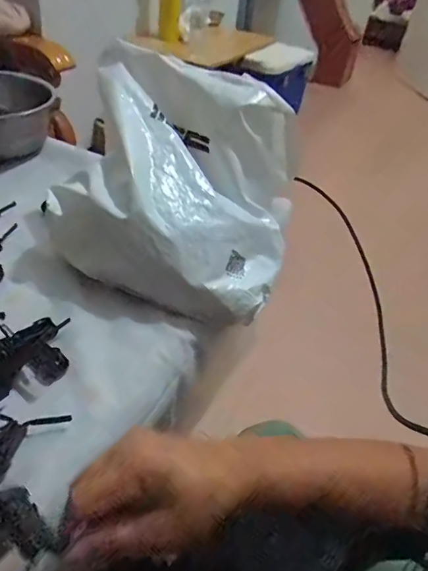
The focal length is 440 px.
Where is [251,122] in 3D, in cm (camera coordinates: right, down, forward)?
(4.7, -20.4, 55.3)

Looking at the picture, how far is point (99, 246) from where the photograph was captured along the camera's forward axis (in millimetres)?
503

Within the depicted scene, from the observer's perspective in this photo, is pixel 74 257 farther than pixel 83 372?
Yes

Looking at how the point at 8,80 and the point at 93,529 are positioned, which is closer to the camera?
the point at 93,529

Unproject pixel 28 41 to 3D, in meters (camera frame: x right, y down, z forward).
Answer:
(-0.596, -0.784, 1.420)

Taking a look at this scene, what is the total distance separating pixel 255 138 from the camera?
56.5cm

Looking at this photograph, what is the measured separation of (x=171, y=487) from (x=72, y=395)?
0.19m

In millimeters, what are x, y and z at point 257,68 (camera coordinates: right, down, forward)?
(216, -1087, 2213)

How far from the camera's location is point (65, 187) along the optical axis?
51.8 centimetres

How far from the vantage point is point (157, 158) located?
514 millimetres

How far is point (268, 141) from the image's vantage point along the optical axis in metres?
0.57

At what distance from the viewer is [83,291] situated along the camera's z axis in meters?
0.51

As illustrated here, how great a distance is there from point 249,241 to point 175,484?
33.7 cm

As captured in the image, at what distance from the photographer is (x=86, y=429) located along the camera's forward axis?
38.6cm

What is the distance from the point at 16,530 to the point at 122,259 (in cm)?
30.3

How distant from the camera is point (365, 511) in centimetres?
28.5

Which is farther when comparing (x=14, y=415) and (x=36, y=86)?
(x=36, y=86)

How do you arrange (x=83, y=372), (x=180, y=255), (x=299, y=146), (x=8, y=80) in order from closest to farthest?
(x=83, y=372) < (x=180, y=255) < (x=299, y=146) < (x=8, y=80)

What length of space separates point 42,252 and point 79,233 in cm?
7.1

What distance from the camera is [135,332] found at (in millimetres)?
480

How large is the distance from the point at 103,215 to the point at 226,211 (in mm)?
142

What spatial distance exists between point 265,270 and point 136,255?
6.29 inches

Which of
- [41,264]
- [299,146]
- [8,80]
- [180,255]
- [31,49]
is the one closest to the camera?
[180,255]
